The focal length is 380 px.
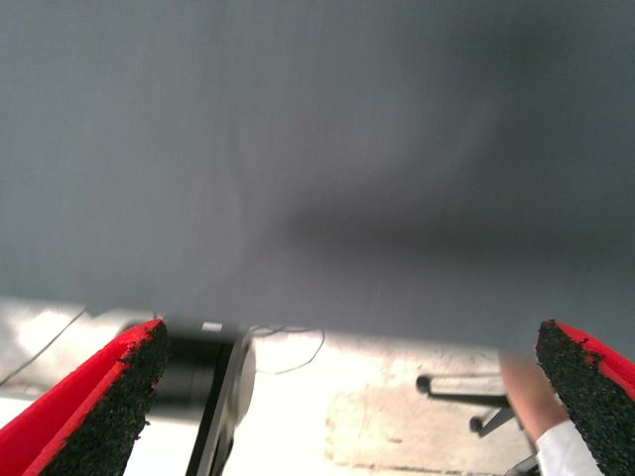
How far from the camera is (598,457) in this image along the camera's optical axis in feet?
0.25

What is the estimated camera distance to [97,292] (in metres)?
0.19

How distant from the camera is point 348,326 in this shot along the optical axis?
0.19 meters

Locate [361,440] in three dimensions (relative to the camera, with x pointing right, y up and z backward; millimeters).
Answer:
(209, -976, -1896)

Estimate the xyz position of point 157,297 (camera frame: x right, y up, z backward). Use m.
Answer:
(-0.081, -0.026, -0.189)

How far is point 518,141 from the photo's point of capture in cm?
13.1

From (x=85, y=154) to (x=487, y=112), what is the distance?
0.15 meters

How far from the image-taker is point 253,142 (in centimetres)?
13.9

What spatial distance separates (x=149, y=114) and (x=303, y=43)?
2.38 inches

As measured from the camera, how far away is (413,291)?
17.5 centimetres

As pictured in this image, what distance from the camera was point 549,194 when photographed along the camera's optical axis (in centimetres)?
14.1

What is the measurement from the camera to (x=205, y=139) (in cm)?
13.9

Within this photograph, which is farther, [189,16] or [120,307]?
[120,307]

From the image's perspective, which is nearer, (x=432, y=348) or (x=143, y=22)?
(x=143, y=22)

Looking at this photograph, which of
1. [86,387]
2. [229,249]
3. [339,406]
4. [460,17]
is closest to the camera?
[86,387]

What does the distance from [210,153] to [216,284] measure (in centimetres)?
6.6

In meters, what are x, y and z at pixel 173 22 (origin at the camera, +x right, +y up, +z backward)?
(-0.045, 0.069, -0.116)

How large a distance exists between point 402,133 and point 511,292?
91mm

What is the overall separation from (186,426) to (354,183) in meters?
0.43

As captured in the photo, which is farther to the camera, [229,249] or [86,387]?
[229,249]

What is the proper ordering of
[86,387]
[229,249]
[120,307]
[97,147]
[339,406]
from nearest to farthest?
[86,387] → [97,147] → [229,249] → [120,307] → [339,406]

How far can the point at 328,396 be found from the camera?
1.69m
